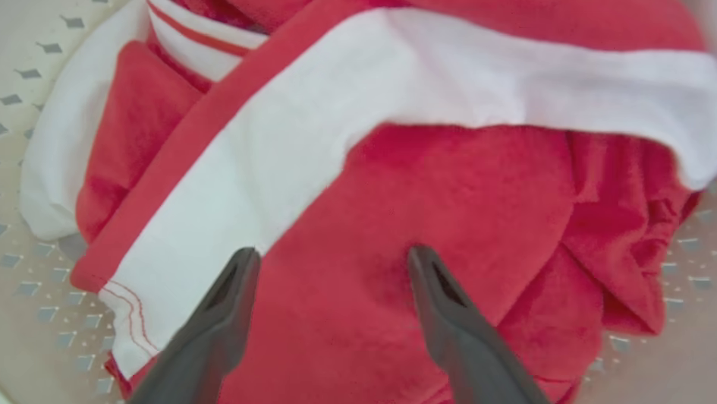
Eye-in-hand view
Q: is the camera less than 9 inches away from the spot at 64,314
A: yes
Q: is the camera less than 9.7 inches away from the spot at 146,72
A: yes
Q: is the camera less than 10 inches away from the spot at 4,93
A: yes
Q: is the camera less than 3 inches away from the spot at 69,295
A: no
